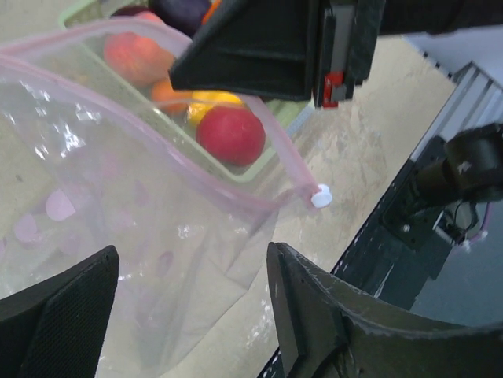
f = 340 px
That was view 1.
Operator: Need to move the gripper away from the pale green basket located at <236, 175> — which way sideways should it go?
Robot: left
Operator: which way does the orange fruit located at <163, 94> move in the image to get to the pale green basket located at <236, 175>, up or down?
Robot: down
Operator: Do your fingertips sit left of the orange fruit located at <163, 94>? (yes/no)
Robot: no
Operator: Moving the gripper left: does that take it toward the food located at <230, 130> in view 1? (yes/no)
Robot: no
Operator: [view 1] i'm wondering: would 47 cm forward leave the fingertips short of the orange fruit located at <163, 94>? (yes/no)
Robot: no
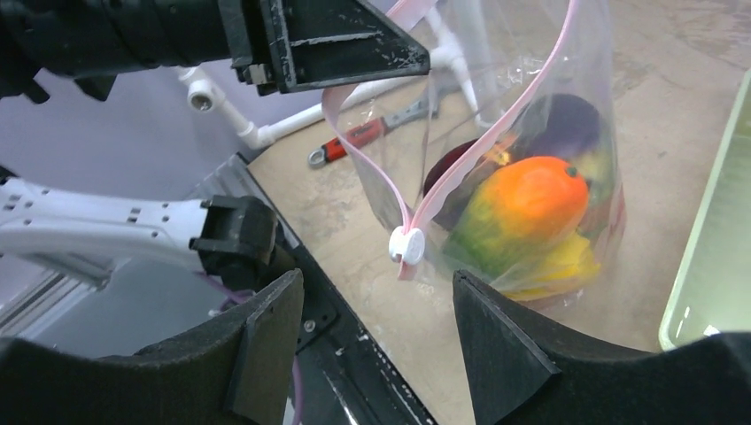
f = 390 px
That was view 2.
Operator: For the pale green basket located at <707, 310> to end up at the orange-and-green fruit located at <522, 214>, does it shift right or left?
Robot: left
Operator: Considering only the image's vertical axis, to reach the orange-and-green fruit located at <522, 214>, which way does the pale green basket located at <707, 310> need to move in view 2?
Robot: up
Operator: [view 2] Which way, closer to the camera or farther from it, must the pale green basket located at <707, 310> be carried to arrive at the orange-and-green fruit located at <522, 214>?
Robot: closer
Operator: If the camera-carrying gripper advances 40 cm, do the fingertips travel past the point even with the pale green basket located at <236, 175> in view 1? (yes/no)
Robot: yes
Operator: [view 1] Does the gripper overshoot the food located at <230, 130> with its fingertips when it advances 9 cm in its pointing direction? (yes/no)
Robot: no
